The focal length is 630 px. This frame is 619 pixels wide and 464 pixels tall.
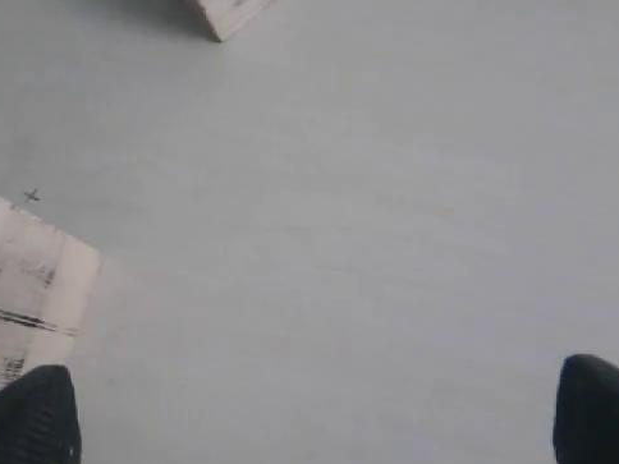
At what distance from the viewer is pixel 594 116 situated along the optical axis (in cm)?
28.0

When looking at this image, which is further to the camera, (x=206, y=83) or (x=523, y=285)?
(x=206, y=83)

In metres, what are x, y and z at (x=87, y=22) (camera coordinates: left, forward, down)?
(0.122, 0.348, -0.115)

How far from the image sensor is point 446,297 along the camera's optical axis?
268 millimetres

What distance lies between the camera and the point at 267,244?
0.29 meters

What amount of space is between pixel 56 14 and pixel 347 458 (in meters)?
0.28

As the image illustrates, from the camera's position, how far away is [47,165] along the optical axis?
0.32 meters

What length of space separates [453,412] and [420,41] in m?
0.17

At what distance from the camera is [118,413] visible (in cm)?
27.8

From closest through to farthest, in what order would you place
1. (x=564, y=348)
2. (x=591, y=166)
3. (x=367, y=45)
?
1. (x=564, y=348)
2. (x=591, y=166)
3. (x=367, y=45)

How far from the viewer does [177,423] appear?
272 mm

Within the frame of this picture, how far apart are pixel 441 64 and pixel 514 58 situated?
33 millimetres

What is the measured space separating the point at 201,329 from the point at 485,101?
166 millimetres

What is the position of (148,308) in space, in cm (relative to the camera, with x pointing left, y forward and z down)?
(7.4, 29.1, 3.5)

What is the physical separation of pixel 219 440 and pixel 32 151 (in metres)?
0.18

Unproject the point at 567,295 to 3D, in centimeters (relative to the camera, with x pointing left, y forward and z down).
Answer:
(-10.5, 26.0, 2.6)

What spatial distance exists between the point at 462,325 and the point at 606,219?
0.07 m

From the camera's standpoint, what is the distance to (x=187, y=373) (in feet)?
0.91

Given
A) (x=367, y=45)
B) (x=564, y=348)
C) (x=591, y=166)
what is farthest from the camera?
(x=367, y=45)

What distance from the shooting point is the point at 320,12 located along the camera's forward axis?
1.060ft

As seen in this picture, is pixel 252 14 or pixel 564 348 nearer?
pixel 564 348

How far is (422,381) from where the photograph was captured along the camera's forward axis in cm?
26.0

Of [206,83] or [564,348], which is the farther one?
[206,83]
